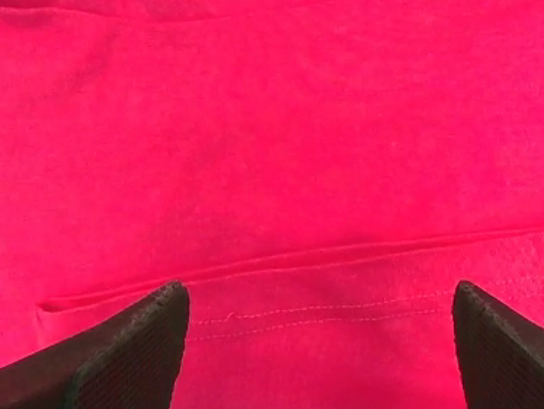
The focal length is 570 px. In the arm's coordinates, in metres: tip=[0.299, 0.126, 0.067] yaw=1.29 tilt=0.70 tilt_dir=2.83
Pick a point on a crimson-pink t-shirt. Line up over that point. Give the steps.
Crimson-pink t-shirt: at (317, 98)
Going straight down, the gripper lands at: (316, 251)
Offset right in the picture ≈ 0.001 m
Offset up in the picture ≈ 0.052 m
Picture right, in the arm's axes = (cos(yaw), sin(yaw)) = (cos(1.29), sin(1.29)) = (0.277, 0.961)
Picture up, in the arm's axes = (-sin(yaw), cos(yaw)) = (-0.961, 0.277)
Move = offset right × picture right + offset up × picture up = 0.001 × (0.277, 0.961) + 0.052 × (-0.961, 0.277) = (-0.050, 0.015) m
New position = tip + move = (0.299, 0.126) + (-0.050, 0.015) = (0.249, 0.141) m
Distance to move = √((-0.050)² + 0.015²) = 0.052 m
Lined up already (within 0.02 m)? 0.052 ≥ 0.02, so no
